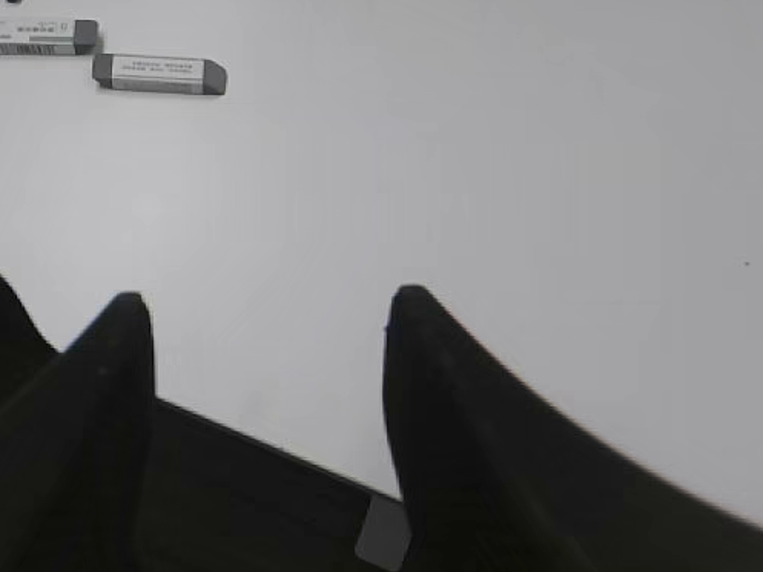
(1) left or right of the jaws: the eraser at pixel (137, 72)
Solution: Left.
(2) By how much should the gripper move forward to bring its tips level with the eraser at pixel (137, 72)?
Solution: Roughly 25.7 cm.
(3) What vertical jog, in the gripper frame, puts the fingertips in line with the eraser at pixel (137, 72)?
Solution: 2.6 cm down.
